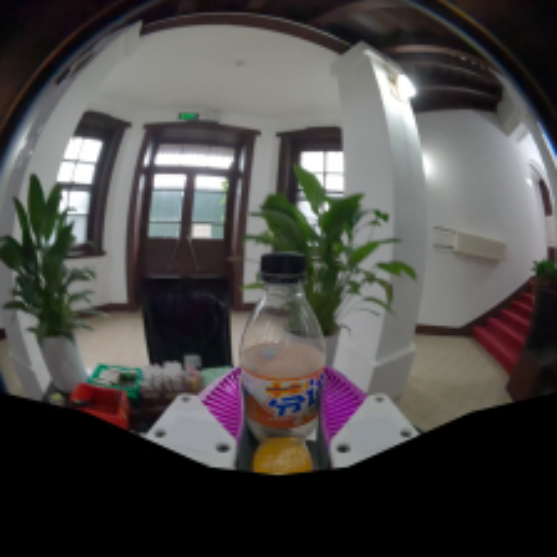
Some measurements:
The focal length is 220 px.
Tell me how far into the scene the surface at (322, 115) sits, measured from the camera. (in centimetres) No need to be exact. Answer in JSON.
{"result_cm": 272}

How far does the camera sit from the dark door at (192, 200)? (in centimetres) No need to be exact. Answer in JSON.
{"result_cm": 317}

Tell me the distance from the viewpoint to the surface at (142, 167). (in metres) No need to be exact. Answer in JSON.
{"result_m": 2.53}

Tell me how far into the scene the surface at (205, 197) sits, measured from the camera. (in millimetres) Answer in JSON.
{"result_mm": 3242}

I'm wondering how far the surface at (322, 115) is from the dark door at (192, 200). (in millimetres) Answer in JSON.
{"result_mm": 2531}

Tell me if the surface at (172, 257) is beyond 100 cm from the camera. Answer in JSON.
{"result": true}

